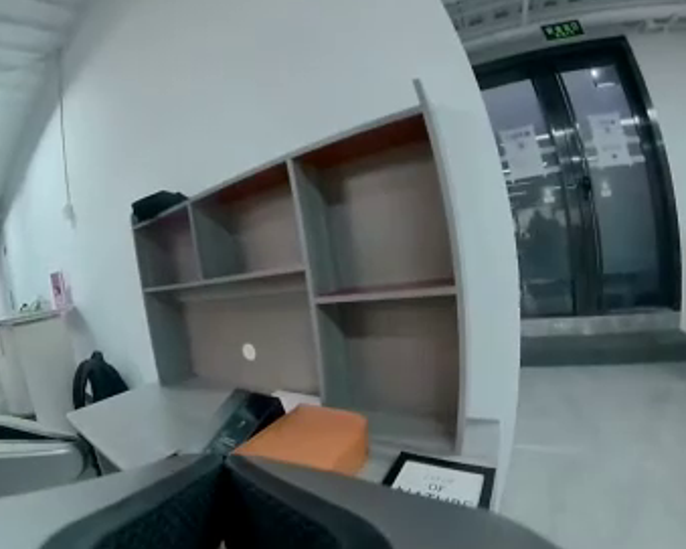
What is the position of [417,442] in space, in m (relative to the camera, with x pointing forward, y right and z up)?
(0.543, 0.155, -0.302)

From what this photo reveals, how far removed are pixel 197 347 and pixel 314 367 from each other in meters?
0.448

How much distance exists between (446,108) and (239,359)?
816 mm

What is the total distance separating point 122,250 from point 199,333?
58.7 cm

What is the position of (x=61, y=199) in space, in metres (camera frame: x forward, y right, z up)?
(1.339, -1.705, 0.537)

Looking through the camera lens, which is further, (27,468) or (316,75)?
(316,75)

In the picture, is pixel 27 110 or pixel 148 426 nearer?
pixel 148 426

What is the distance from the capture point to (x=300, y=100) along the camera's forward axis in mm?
692

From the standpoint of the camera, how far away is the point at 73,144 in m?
1.205

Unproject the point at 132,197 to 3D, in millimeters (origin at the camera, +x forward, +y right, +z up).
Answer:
(1000, -812, 335)

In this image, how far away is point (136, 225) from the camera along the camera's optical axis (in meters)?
0.802

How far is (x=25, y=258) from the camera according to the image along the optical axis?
196.5 centimetres

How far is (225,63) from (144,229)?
22.94 inches

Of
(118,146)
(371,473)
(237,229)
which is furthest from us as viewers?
(118,146)

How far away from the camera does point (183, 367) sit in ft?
3.018

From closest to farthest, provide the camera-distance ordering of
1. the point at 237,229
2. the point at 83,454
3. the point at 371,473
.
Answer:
the point at 83,454
the point at 371,473
the point at 237,229

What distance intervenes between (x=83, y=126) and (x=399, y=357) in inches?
71.05

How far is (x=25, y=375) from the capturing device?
3.064ft

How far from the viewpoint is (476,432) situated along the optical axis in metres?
0.563

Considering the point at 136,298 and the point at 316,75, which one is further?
the point at 136,298

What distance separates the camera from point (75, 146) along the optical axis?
3.906ft

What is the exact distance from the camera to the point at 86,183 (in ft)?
3.833

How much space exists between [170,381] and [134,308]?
0.438m
